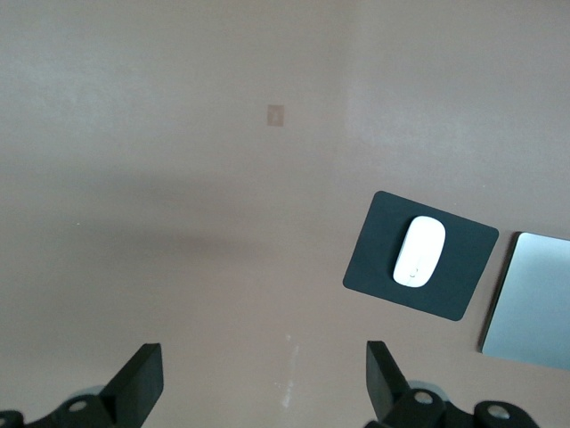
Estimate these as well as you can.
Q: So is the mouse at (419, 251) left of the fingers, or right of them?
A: right
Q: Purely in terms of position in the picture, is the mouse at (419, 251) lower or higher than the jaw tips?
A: higher
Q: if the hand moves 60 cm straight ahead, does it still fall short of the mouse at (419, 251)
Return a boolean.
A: false
